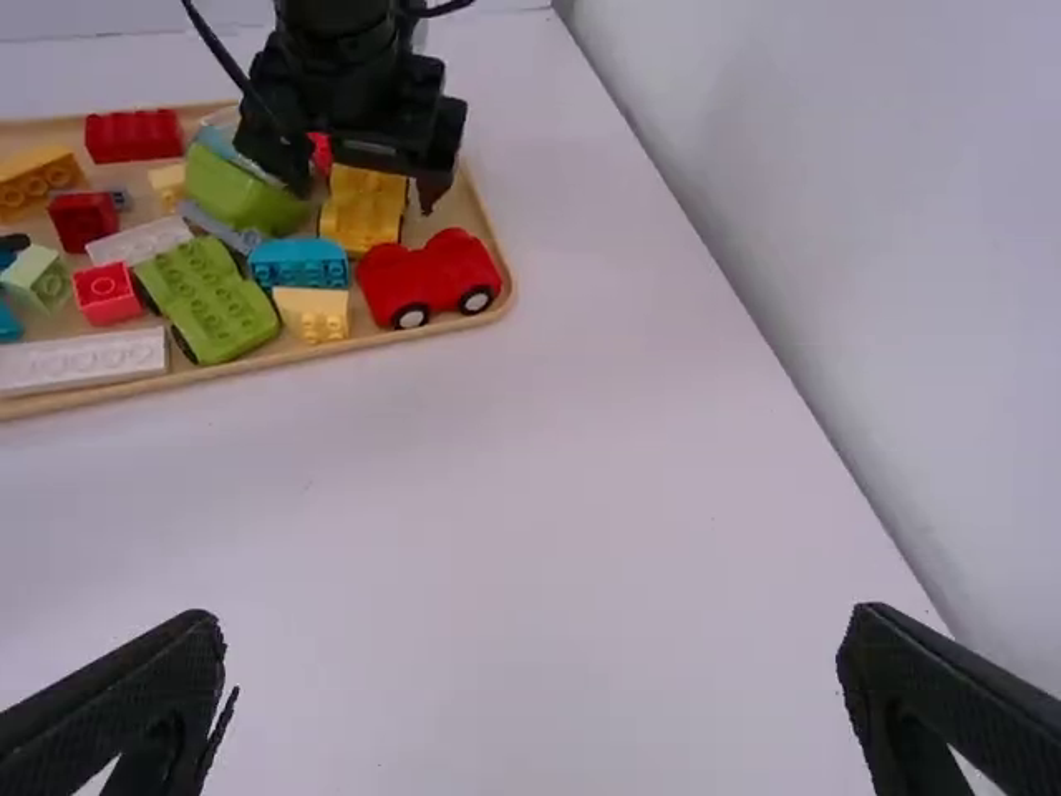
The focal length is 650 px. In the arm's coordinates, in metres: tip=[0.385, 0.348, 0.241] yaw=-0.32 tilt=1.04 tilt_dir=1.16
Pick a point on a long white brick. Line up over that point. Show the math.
Long white brick: at (83, 364)
Spot straight below the gripper: (456, 774)
Error right in the picture: about -0.241 m
Error up in the picture: about 0.214 m
Picture right, in the arm's axes = (cos(yaw), sin(yaw)) = (cos(-0.32), sin(-0.32)) = (0.949, -0.315)
Picture up, in the arm's axes = (-sin(yaw), cos(yaw)) = (0.315, 0.949)
Move = error right * picture right + error up * picture up = -0.241 * (0.949, -0.315) + 0.214 * (0.315, 0.949) = (-0.161, 0.279) m
Target = tip + move = (0.385, 0.348) + (-0.161, 0.279) = (0.224, 0.627) m
Distance to move = sqrt((-0.161)^2 + 0.279^2) = 0.322 m
Lined up before moving (within 0.02 m)? 0.322 >= 0.02, so no
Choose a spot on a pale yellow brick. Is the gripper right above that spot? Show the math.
Pale yellow brick: at (314, 315)
Spot straight below the gripper: (456, 774)
Error right in the picture: about -0.108 m
Error up in the picture: about 0.254 m
Picture right, in the arm's axes = (cos(yaw), sin(yaw)) = (cos(-0.32), sin(-0.32)) = (0.949, -0.315)
Picture up, in the arm's axes = (-sin(yaw), cos(yaw)) = (0.315, 0.949)
Move = error right * picture right + error up * picture up = -0.108 * (0.949, -0.315) + 0.254 * (0.315, 0.949) = (-0.022, 0.275) m
Target = tip + move = (0.385, 0.348) + (-0.022, 0.275) = (0.363, 0.623) m
Distance to move = sqrt((-0.022)^2 + 0.275^2) = 0.276 m
Lined up (within 0.02 m)? 0.276 >= 0.02, so no
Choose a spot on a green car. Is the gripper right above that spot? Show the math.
Green car: at (214, 305)
Spot straight below the gripper: (456, 774)
Error right in the picture: about -0.174 m
Error up in the picture: about 0.261 m
Picture right, in the arm's axes = (cos(yaw), sin(yaw)) = (cos(-0.32), sin(-0.32)) = (0.949, -0.315)
Picture up, in the arm's axes = (-sin(yaw), cos(yaw)) = (0.315, 0.949)
Move = error right * picture right + error up * picture up = -0.174 * (0.949, -0.315) + 0.261 * (0.315, 0.949) = (-0.083, 0.302) m
Target = tip + move = (0.385, 0.348) + (-0.083, 0.302) = (0.302, 0.650) m
Distance to move = sqrt((-0.083)^2 + 0.302^2) = 0.313 m
Lined up (within 0.02 m)? 0.313 >= 0.02, so no
